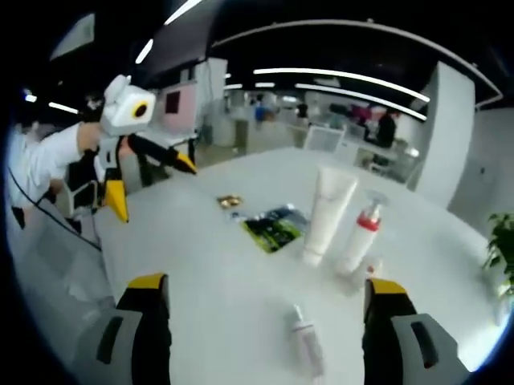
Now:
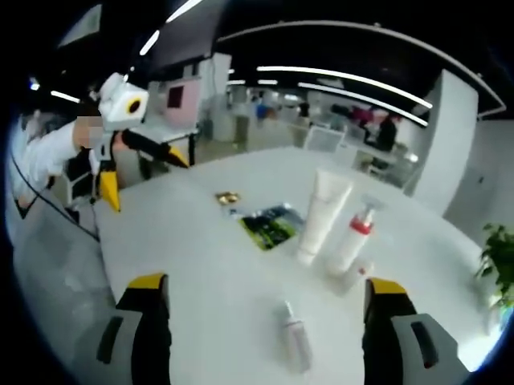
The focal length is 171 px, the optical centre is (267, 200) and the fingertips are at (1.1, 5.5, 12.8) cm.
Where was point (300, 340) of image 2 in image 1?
[311, 345]
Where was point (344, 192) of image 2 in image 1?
[349, 188]
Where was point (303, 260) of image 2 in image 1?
[310, 261]
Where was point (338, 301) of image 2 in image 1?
[348, 302]
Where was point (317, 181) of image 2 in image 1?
[320, 179]
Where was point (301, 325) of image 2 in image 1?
[312, 329]
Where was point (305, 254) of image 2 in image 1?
[311, 255]
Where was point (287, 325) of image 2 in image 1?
[296, 329]
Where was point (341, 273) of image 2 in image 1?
[350, 272]
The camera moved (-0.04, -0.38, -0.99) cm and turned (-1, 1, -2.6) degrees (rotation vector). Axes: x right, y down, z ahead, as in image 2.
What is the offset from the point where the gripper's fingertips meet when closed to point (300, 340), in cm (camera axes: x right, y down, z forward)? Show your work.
Match in image 1: (311, 345)
Lens distortion: too large to triangulate
Depth: about 17.3 cm
Right of the camera: about 4.6 cm
Down from the camera: about 19.3 cm
Offset = (right, down, depth) - fingertips = (4.6, 19.3, 17.3) - (1.1, 5.5, 12.8) = (3.5, 13.8, 4.5) cm
Between the fingers? no
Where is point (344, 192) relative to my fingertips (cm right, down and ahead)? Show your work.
Match in image 1: (349, 188)
Lens distortion: small
Without the rotation = (349, 188) rotated by (1, -1, 2.6) degrees = (346, 189)
Shift in y = 189 - 192 = -3 px, too small to triangulate
Depth: about 23.4 cm
Right of the camera: about 11.5 cm
Down from the camera: about -1.3 cm
Offset = (right, down, depth) - fingertips = (11.5, -1.3, 23.4) - (1.1, 5.5, 12.8) = (10.4, -6.8, 10.6) cm
Between the fingers? no
